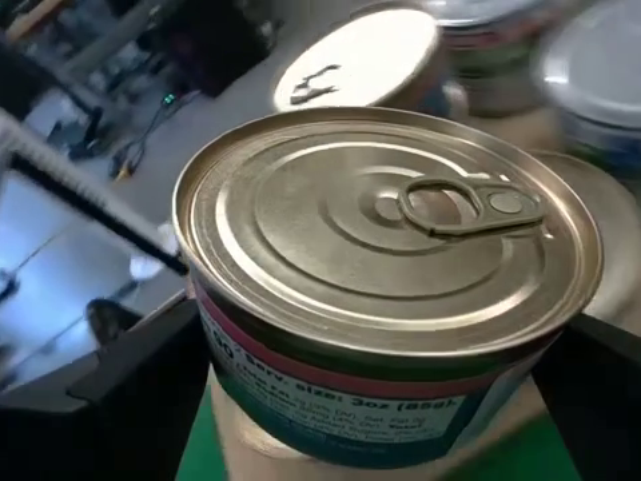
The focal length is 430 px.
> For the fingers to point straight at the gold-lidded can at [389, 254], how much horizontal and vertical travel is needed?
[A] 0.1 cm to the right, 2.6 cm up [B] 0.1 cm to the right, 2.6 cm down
A
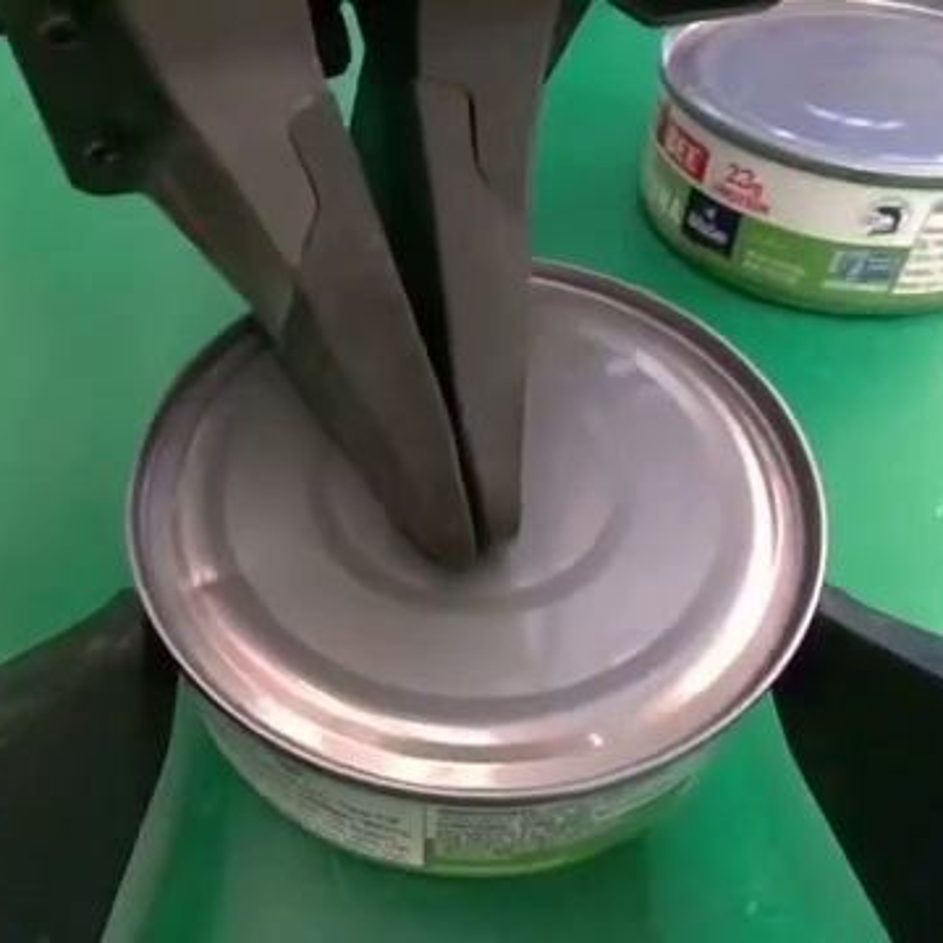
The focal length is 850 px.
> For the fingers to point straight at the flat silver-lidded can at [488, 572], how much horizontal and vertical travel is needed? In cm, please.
0.1 cm to the right, 1.0 cm up
